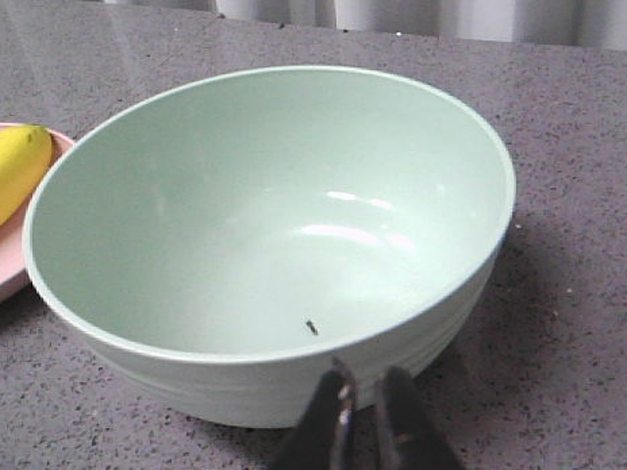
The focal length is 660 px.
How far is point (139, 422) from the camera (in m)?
0.30
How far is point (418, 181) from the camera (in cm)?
34.0
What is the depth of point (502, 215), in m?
0.24
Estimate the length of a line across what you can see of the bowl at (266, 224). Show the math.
Actual span: about 17.4 cm
Opposite edges: (49, 305), (514, 181)
Span in pixels = sqrt((514 - 49)^2 + (305 - 181)^2) = 481 px
